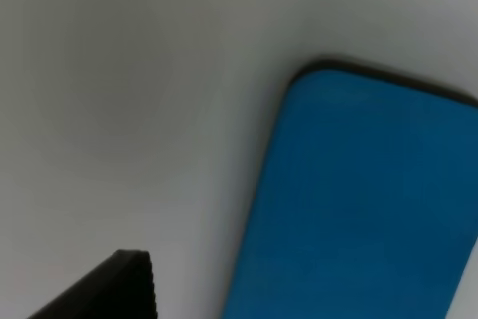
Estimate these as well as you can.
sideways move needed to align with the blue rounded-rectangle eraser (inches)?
Seen from the wrist camera, the blue rounded-rectangle eraser is offset from the fingertips by 0.4 inches right.
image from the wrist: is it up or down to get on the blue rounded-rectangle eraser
To point right at the blue rounded-rectangle eraser, the image-frame shift for the gripper is up.
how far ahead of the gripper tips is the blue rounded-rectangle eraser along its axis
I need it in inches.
The axial distance from the jaws to the blue rounded-rectangle eraser is 0.6 inches.
